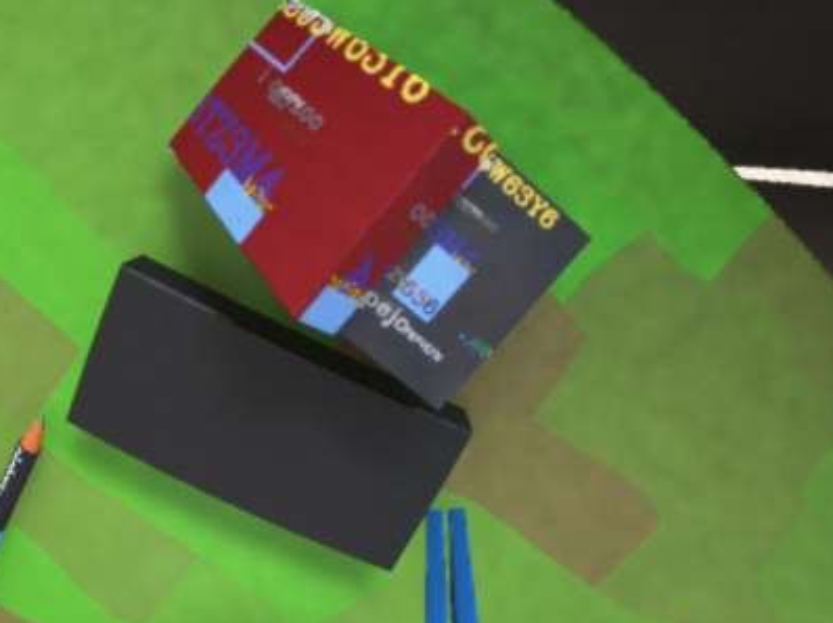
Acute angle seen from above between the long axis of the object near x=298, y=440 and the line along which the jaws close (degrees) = 29
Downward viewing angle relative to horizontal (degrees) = 77
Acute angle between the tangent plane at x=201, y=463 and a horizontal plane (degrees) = 0
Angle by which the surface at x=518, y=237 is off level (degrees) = 0
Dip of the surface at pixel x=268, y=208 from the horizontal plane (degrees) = 44
